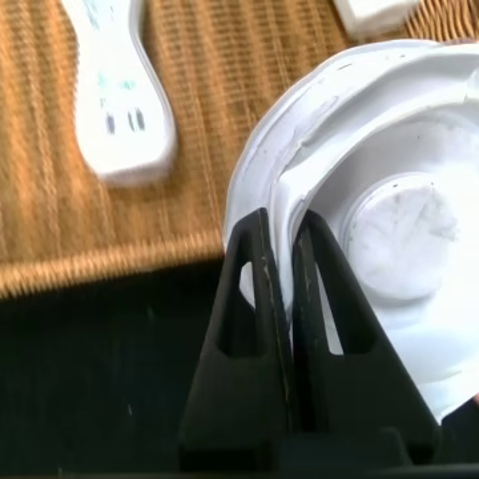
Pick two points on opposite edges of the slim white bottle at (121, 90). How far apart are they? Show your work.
Actual span ≈ 4.2 cm
Edge pixels: (74, 95), (162, 86)
Span in pixels = √((162 − 74)² + (95 − 86)²) = 88 px
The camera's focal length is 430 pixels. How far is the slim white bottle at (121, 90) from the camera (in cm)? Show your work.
Distance = focal length × actual span ÷ span in pixels = 430 × 4.2 ÷ 88 = 20.5 cm
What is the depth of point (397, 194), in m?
0.132
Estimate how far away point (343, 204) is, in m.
0.130
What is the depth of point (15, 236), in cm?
22.1
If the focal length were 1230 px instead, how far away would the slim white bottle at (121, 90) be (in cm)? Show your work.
Distance = focal length × actual span ÷ span in pixels = 1230 × 4.2 ÷ 88 = 58.7 cm
